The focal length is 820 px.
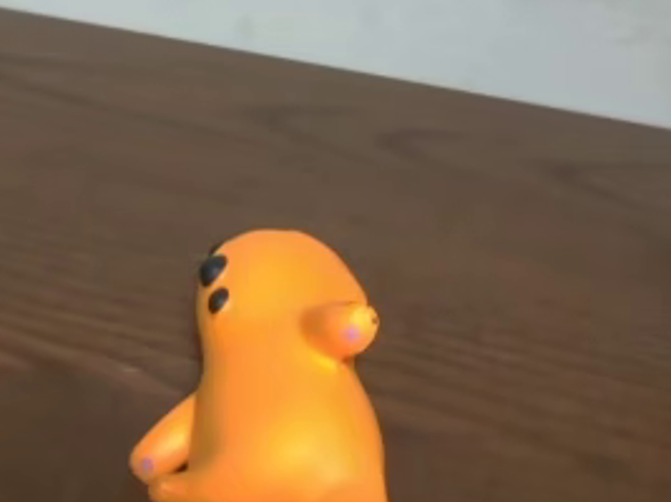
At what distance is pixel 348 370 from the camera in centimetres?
26.4

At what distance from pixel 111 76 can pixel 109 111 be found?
50mm

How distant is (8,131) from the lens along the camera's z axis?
0.452 meters

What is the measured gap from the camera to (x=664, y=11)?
57.8cm

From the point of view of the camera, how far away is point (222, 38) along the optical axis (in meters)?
0.599

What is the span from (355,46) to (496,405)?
0.331 meters

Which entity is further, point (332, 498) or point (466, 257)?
point (466, 257)

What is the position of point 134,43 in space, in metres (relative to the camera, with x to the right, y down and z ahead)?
(-0.147, -0.151, 0.578)

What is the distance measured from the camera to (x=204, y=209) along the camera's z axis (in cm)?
42.7

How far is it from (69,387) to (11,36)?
33.9 cm

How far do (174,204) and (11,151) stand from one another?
9.9 centimetres

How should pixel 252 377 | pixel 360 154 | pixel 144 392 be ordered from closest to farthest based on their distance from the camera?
pixel 252 377
pixel 144 392
pixel 360 154

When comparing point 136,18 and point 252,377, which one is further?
point 136,18

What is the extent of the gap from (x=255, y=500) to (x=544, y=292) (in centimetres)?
24.1

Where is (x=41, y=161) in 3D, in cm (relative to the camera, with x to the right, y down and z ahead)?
(-16.1, -4.9, 43.5)

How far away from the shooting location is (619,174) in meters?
0.553

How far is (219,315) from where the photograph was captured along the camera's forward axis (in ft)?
0.940

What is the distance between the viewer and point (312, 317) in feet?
0.880

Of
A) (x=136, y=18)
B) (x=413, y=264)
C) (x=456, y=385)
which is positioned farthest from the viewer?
(x=136, y=18)

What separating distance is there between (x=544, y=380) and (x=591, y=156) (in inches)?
9.53

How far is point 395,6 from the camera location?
581 millimetres

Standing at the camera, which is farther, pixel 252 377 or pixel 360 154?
pixel 360 154

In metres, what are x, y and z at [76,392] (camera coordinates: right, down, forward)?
(-0.100, 0.054, 0.312)
